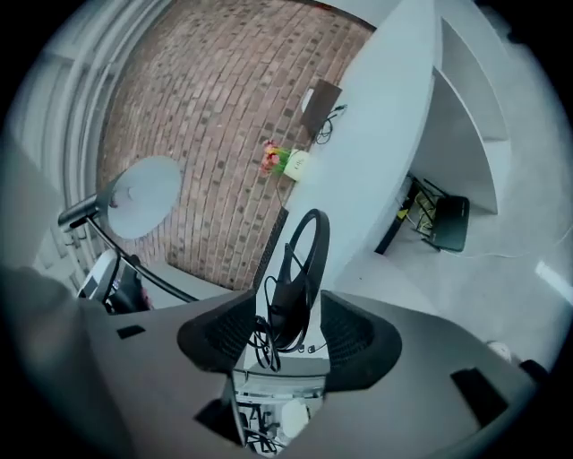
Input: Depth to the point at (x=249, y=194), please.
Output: 68.3 cm
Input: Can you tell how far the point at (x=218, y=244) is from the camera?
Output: 78.4 cm
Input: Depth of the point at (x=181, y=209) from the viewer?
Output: 69.1 cm
